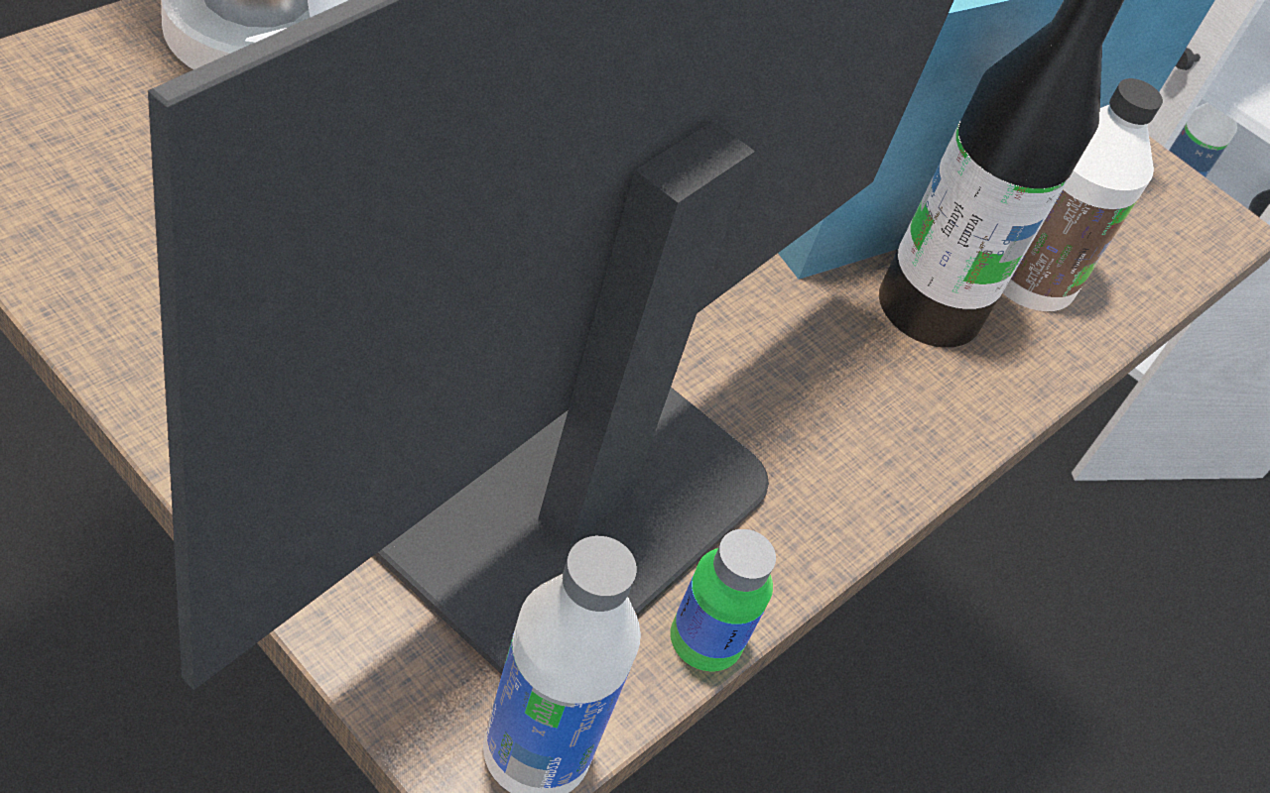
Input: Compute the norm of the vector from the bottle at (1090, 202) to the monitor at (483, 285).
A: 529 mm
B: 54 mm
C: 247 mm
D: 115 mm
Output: A
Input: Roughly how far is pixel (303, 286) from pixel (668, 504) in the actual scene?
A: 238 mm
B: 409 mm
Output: B
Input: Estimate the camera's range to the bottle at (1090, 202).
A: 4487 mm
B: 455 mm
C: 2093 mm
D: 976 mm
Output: D
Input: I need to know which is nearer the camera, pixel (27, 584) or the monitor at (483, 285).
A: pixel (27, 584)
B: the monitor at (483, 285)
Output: B
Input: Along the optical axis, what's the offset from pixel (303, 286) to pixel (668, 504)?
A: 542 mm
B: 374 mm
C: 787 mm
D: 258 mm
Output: B
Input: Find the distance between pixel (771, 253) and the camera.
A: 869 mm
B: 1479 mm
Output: A
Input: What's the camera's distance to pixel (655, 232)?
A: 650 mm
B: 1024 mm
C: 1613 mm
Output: A
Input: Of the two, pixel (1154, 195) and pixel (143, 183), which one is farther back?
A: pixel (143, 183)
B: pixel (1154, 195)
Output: B
